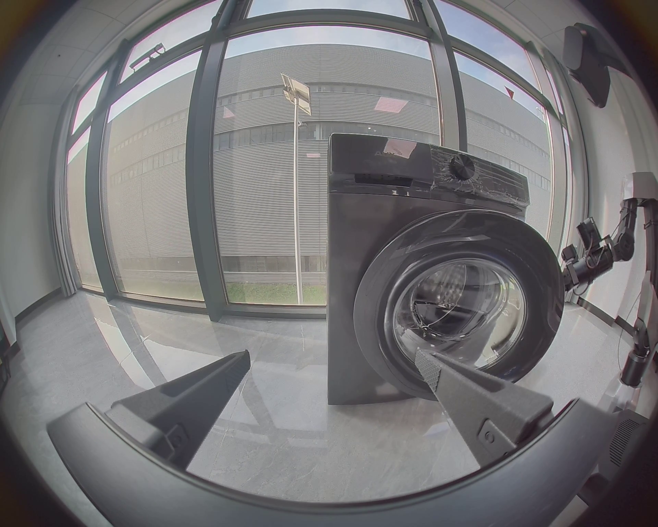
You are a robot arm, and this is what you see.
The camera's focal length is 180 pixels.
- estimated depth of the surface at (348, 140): 30cm.
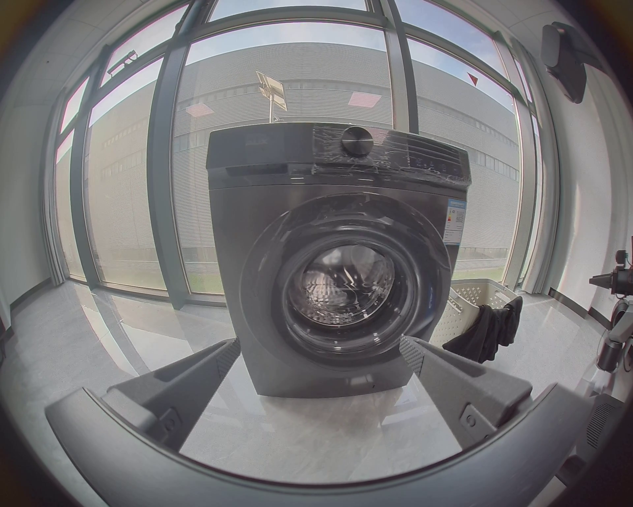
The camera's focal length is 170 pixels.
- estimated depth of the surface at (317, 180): 29cm.
